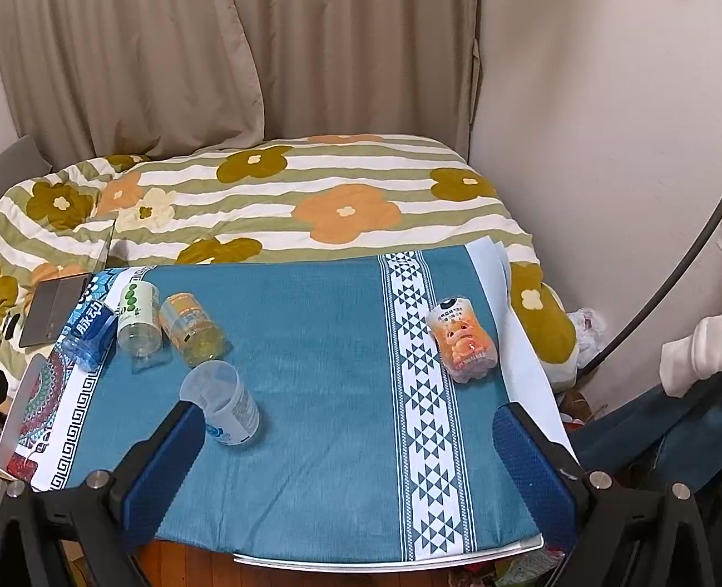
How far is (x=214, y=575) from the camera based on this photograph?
72.2 centimetres

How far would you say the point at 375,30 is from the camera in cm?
109.3

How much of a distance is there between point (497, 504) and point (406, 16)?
1.535 meters

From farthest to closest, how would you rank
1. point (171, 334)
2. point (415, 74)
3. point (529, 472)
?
point (415, 74) > point (171, 334) > point (529, 472)

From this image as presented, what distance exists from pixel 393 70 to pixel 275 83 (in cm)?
50.7

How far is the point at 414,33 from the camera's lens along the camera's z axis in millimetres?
1116

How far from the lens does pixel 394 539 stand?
24.3cm

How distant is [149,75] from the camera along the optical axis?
3.167 feet

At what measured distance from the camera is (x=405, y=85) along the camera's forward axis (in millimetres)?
1305

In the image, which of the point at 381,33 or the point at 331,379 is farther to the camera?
the point at 381,33

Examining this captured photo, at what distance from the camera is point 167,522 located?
0.770 feet

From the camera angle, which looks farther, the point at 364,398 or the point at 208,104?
the point at 208,104

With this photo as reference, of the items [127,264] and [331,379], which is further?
[127,264]

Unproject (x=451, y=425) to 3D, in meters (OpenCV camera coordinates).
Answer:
(0.093, 0.133, 0.321)

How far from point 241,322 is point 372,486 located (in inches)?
9.93

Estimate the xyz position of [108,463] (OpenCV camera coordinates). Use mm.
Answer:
(-278, 187, 267)

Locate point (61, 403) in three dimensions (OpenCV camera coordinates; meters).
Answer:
(-0.397, 0.142, 0.307)

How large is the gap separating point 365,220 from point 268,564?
764 mm

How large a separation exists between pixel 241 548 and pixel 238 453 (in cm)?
9.8

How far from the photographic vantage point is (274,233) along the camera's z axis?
0.817 meters

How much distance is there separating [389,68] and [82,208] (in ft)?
4.468

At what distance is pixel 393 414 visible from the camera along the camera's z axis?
332 mm

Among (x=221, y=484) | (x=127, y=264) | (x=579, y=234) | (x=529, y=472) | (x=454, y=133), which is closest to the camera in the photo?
(x=529, y=472)
